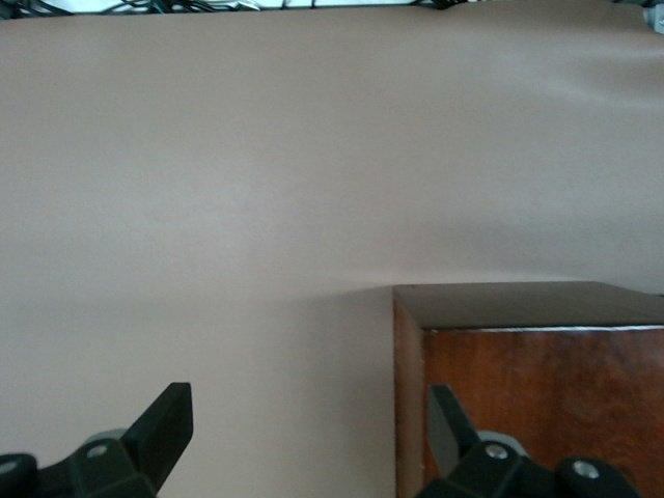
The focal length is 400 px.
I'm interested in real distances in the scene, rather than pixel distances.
As the crow flies, the point at (131,243) to the point at (460,351) is 441 millimetres.
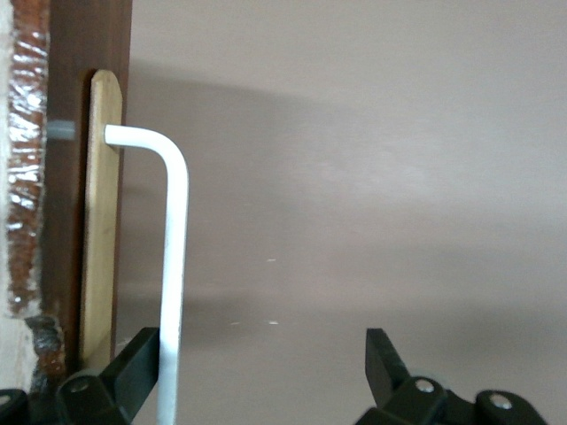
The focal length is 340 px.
As the crow flies, the point at (75,206) to the point at (412,179) is 267 millimetres.
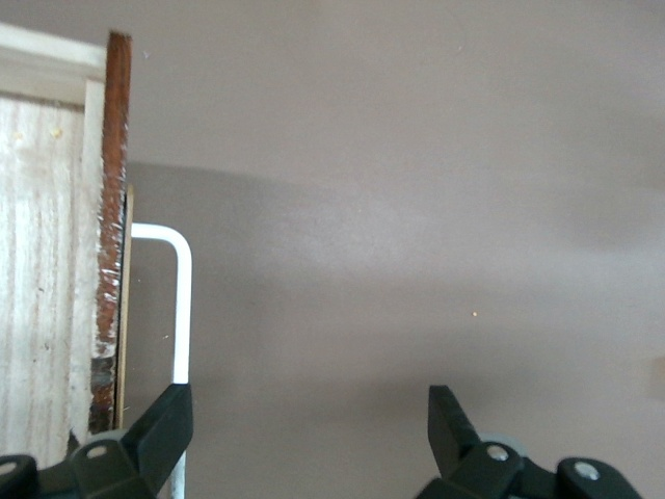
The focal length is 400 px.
As the crow flies, the point at (338,242) to the point at (609,392) is 408 millimetres.
